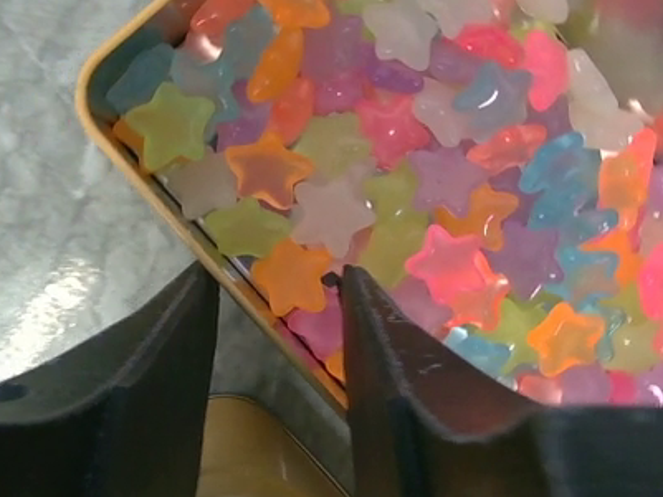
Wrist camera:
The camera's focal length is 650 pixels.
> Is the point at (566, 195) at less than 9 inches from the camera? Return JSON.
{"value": true}
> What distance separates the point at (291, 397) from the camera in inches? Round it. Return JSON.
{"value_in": 7}
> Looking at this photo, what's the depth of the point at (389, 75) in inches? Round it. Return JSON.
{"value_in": 6}
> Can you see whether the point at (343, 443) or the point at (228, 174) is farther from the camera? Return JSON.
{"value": "point at (343, 443)"}
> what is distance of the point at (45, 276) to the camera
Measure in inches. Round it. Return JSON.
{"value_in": 7}
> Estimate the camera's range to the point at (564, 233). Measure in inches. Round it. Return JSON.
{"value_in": 7}
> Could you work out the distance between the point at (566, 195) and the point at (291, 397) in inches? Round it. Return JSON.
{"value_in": 4}
